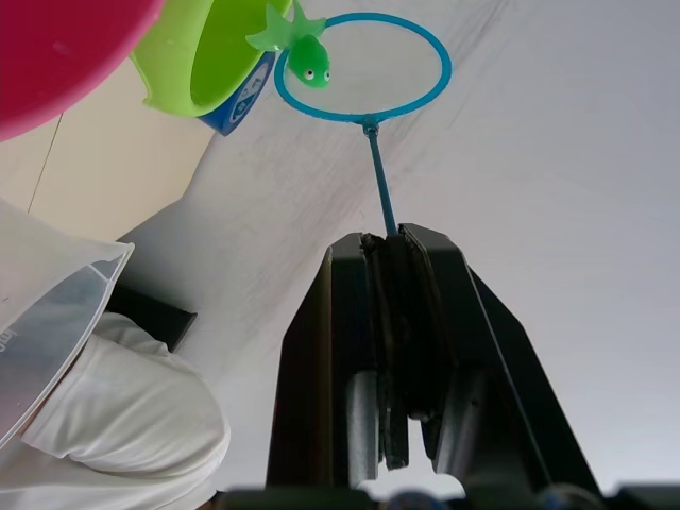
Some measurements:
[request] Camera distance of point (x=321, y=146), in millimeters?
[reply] Approx. 721 mm
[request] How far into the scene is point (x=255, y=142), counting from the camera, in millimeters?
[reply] Approx. 732 mm
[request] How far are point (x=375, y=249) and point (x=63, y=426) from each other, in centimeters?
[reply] Approx. 79.7 cm
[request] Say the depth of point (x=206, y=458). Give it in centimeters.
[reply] Approx. 76.6 cm
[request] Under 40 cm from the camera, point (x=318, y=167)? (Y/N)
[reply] N
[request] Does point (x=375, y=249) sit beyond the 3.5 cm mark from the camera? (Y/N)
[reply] Y
